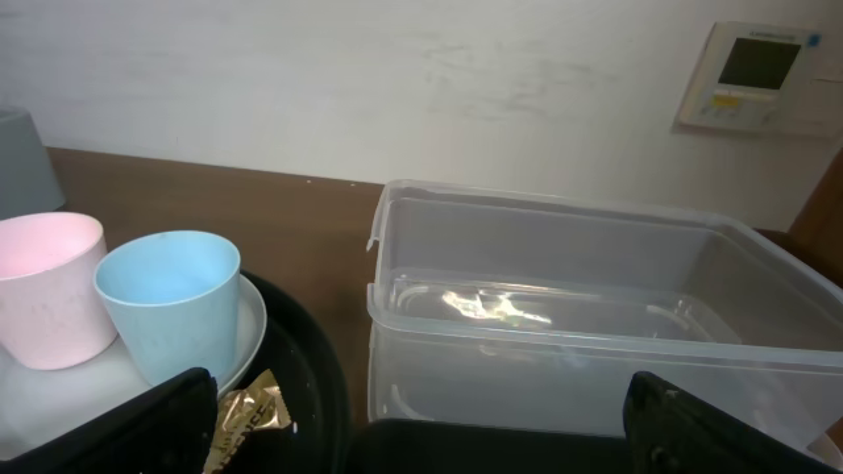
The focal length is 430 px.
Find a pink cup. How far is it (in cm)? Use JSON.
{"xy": [57, 328], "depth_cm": 25.5}
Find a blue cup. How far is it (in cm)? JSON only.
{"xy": [167, 277], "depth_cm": 28.5}
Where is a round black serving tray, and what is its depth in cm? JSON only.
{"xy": [303, 448], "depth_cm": 25.5}
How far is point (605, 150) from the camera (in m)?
0.599
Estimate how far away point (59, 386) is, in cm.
27.2
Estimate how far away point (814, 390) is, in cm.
25.9
